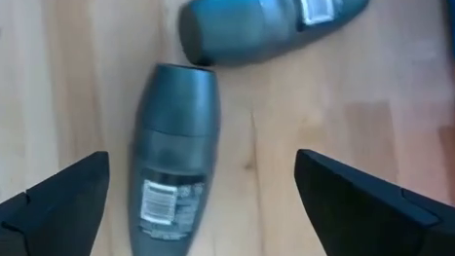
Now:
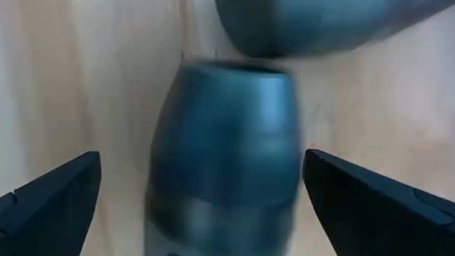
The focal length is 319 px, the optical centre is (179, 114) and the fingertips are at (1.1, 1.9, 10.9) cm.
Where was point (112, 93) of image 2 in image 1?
[112, 85]
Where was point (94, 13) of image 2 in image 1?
[105, 34]
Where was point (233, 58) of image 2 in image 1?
[185, 65]
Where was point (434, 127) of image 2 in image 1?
[312, 117]
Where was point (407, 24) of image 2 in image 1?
[281, 53]
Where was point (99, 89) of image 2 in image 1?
[105, 81]
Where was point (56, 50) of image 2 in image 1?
[80, 55]
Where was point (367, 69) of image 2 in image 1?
[273, 80]
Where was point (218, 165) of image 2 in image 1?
[172, 115]
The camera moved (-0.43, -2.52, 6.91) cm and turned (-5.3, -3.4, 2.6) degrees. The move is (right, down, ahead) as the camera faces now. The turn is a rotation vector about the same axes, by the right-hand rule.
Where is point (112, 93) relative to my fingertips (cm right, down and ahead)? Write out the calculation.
In image 1: (112, 85)
Lens distortion: small
Without the rotation = (112, 85) rotated by (5.3, 3.4, -2.6) degrees = (129, 58)
Parallax in y = 58 − 93 = -35 px
Pixels from centre = 58 − 114 = -56 px
Depth = (focal length × move down − pixels from centre × move ahead) / parallax = (319 × (-2.52) − (-56) × 6.91) / (-35) = (-803.88 − (-386.96)) / (-35) = -416.92 / (-35) = 11.9 cm
Right of the camera = (x − centre x) × depth / focal length = (112 − 179) × 11.9 / 319 = -2.5 cm
Down from the camera = (y − centre y) × depth / focal length = (93 − 114) × 11.9 / 319 = -0.8 cm
From the fingertips = (right, down, depth) − fingertips = (-2.5, -0.8, 11.9) − (1.1, 1.9, 10.9) = (-3.6, -2.7, 1.0) cm
Would closing now pinch that exact spot? no
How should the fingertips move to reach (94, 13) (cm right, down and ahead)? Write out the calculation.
In image 1: (105, 34)
Lens distortion: small
Without the rotation = (105, 34) rotated by (5.3, 3.4, -2.6) degrees = (119, 6)
Parallax in x = 119 − 94 = 25 px
Pixels from centre = 119 − 179 = -60 px
Depth = (focal length × move right − pixels from centre × move ahead) / parallax = (319 × (-0.43) − (-60) × 6.91) / 25 = (-137.17 − (-414.6)) / 25 = 277.43 / 25 = 11.1 cm
Right of the camera = (x − centre x) × depth / focal length = (94 − 179) × 11.1 / 319 = -3.0 cm
Down from the camera = (y − centre y) × depth / focal length = (13 − 114) × 11.1 / 319 = -3.5 cm
From the fingertips = (right, down, depth) − fingertips = (-3.0, -3.5, 11.1) − (1.1, 1.9, 10.9) = (-4.1, -5.4, 0.2) cm
Would closing now pinch that exact spot? no
